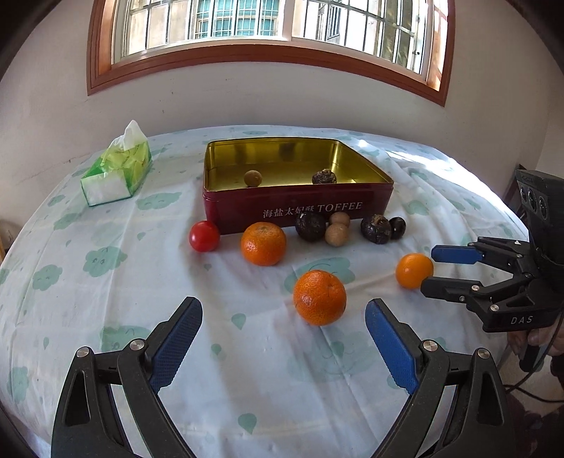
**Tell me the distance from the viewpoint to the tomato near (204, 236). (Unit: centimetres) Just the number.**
19.2

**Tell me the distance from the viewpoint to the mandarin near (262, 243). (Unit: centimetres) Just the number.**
18.2

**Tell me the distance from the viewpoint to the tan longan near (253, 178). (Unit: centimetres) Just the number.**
29.0

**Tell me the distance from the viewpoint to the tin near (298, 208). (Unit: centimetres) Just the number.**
23.2

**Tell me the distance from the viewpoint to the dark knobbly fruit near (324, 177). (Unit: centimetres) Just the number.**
30.2

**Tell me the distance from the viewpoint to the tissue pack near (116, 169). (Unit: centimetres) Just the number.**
23.9

